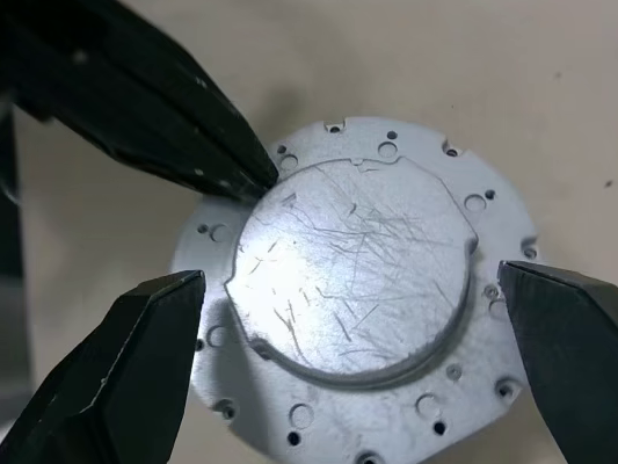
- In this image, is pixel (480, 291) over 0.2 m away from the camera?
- no
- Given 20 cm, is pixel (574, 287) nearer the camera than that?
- yes
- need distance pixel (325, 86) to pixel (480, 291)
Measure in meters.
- Best guess: 0.102 m.
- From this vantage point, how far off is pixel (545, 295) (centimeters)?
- Maybe 8.5 cm.
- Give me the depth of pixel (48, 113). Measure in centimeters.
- I'd estimate 10.4 cm.
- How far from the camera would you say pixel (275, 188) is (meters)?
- The camera is 0.123 m from pixel (275, 188).
